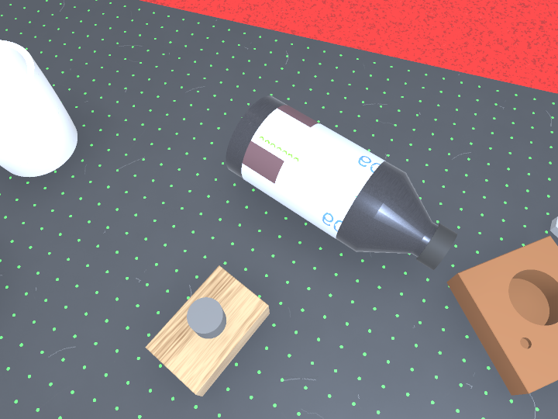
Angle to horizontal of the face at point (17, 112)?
90 deg.
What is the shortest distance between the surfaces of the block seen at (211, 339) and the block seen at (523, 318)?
13.3 cm.
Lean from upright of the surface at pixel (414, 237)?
43 deg.
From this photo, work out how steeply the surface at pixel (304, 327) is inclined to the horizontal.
0 deg.
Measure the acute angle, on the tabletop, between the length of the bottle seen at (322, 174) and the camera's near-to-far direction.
53 deg.
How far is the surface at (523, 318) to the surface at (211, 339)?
20.7 cm.
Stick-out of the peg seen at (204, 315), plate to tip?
1.9 cm.
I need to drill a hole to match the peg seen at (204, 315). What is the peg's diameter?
2.2 cm.
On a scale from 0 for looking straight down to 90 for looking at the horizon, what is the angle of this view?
26 deg.
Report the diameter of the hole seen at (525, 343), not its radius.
0.7 cm.
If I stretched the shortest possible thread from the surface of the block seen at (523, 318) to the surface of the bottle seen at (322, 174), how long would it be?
1.5 cm.
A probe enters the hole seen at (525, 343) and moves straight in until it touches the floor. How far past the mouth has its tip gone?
0.3 cm.
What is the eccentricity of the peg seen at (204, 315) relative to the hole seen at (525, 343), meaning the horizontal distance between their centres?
20.6 cm.
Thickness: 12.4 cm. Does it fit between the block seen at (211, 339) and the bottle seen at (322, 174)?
No.
